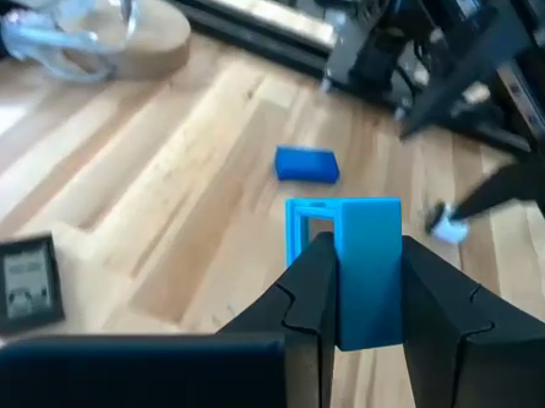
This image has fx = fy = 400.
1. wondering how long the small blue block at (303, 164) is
Approx. 6.5 cm.
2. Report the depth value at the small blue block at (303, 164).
Approx. 40.4 cm.
